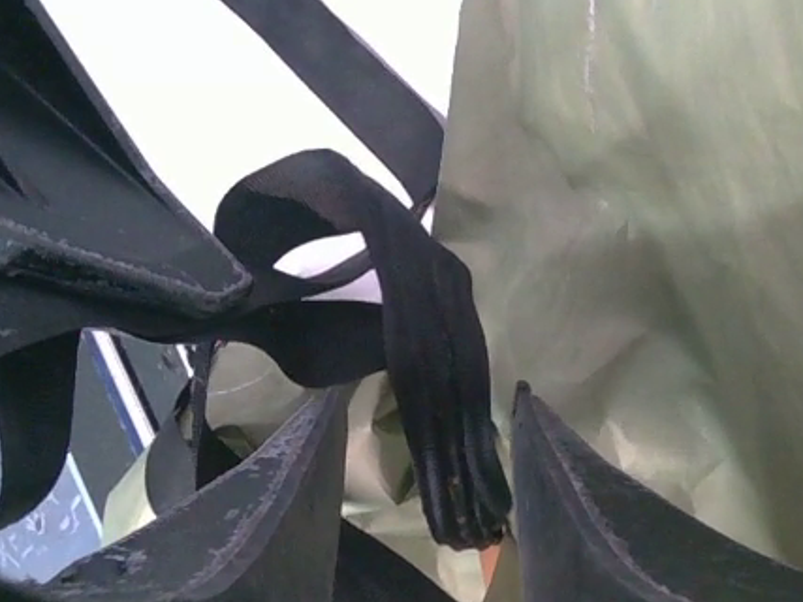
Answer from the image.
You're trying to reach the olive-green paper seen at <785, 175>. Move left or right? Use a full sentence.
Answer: Relative to the gripper, the olive-green paper seen at <785, 175> is on the right.
